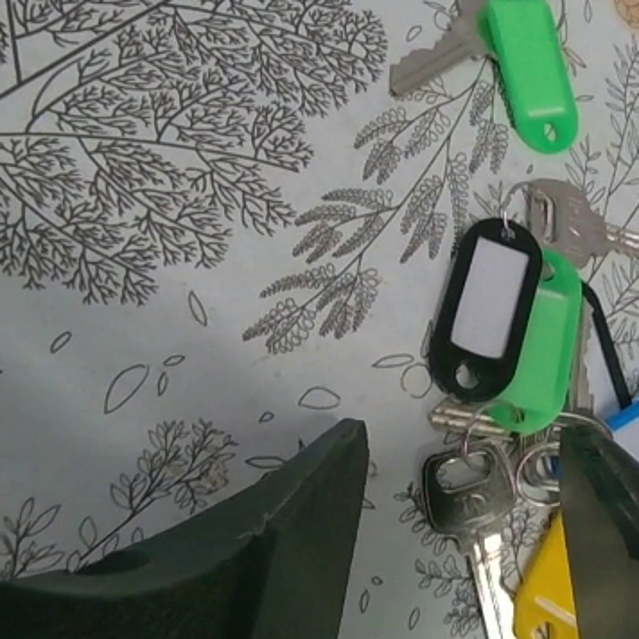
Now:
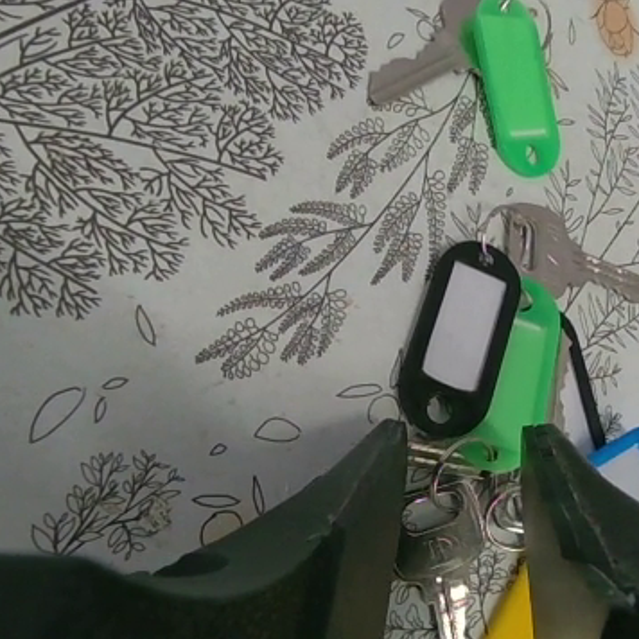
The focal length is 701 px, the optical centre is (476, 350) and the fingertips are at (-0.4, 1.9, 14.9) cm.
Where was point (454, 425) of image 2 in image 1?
[482, 389]
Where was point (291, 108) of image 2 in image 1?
[319, 104]
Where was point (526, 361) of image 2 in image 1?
[550, 329]
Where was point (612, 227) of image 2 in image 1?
[635, 196]
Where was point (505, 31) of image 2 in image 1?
[519, 15]
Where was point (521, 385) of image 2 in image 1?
[545, 351]
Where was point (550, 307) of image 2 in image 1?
[572, 277]
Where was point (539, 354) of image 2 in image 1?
[562, 321]
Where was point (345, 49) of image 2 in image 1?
[366, 45]
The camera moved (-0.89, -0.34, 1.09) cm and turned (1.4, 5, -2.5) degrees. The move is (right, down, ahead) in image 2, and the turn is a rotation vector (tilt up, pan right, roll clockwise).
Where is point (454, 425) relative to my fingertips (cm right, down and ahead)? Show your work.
In image 1: (482, 389)
Lens distortion: small
With the camera's turn undone = (482, 389) rotated by (-1.4, -5, 2.5) degrees = (419, 405)
Parallax in x = 419 - 454 = -35 px
Pixels from centre = 419 - 476 = -57 px
Depth = (focal length · move right - pixels from centre · move ahead) / parallax = (701 · (-0.89) - (-57) · 1.09) / (-35) = (-623.89 - (-62.13)) / (-35) = -561.76 / (-35) = 16.1 cm
Right of the camera = (x - centre x) · depth / focal length = (454 - 476) · 16.1 / 701 = -0.5 cm
Down from the camera = (y - centre y) · depth / focal length = (425 - 350) · 16.1 / 701 = 1.7 cm
From the fingertips = (right, down, depth) - fingertips = (-0.5, 1.7, 16.1) - (-0.4, 1.9, 14.9) = (-0.1, -0.2, 1.2) cm
Between the fingers? maybe
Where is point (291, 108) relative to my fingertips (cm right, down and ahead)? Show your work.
In image 1: (319, 104)
Lens distortion: small
With the camera's turn undone = (319, 104) rotated by (-1.4, -5, 2.5) degrees = (266, 110)
Parallax in x = 266 - 291 = -25 px
Pixels from centre = 266 - 476 = -210 px
Depth = (focal length · move right - pixels from centre · move ahead) / parallax = (701 · (-0.89) - (-210) · 1.09) / (-25) = (-623.89 - (-228.9)) / (-25) = -394.99 / (-25) = 15.8 cm
Right of the camera = (x - centre x) · depth / focal length = (291 - 476) · 15.8 / 701 = -4.2 cm
Down from the camera = (y - centre y) · depth / focal length = (108 - 350) · 15.8 / 701 = -5.5 cm
From the fingertips = (right, down, depth) - fingertips = (-4.2, -5.5, 15.8) - (-0.4, 1.9, 14.9) = (-3.8, -7.4, 0.9) cm
Between the fingers? no
